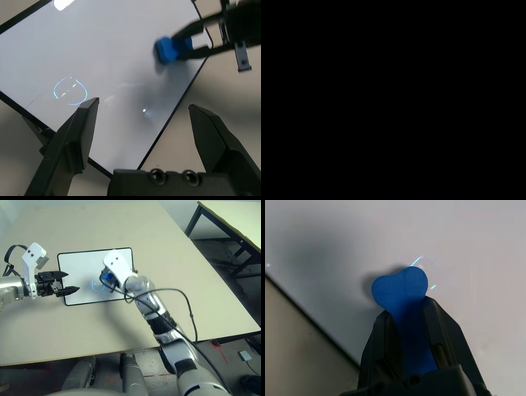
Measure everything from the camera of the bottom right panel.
If you measured from the camera, would pixel (471, 341) or the blue eraser @ (400, 291) be closer?
Answer:
The blue eraser @ (400, 291).
If you measured from the camera, would pixel (443, 374) or pixel (421, 345) be closer?
Answer:
Pixel (443, 374).
What's the length of the vector from the blue eraser @ (400, 291) to pixel (421, 345)? Give it in mm. No need to be exact.
Answer:
41 mm.
